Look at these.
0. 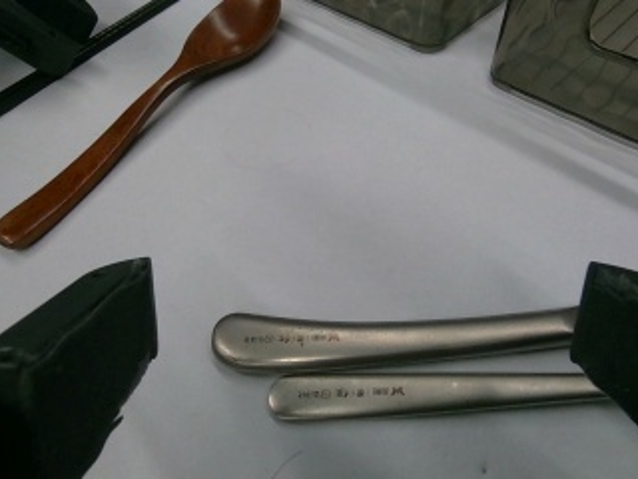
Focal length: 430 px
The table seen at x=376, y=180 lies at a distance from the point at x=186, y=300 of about 0.085 m.
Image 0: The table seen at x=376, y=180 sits 0.173 m from the camera.
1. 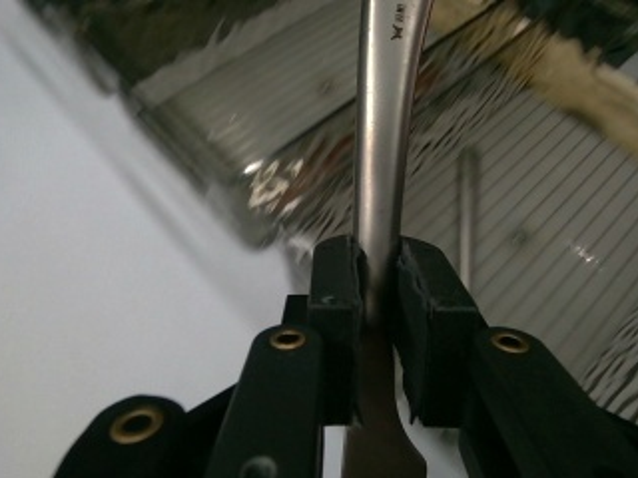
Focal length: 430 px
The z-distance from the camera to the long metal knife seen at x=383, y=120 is 0.085 m.
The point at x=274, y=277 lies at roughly 0.262 m from the camera.
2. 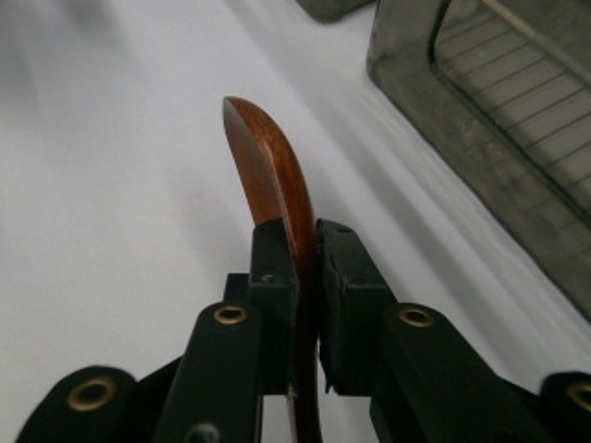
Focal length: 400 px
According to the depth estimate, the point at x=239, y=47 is 0.189 m from the camera.
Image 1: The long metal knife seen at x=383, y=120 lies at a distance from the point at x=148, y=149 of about 0.262 m.
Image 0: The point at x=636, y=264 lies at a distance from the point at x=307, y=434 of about 0.121 m.
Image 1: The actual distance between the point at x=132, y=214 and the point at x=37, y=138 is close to 0.105 m.
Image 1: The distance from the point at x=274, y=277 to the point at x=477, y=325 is 0.196 m.
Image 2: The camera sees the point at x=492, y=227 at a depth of 0.149 m.
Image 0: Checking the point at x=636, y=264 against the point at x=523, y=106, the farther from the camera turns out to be the point at x=523, y=106.
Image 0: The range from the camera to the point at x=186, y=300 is 0.150 m.
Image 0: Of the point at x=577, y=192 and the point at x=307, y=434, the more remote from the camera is the point at x=577, y=192.
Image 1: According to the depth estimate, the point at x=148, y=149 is 0.308 m from the camera.
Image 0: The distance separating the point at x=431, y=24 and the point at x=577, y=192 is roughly 0.106 m.
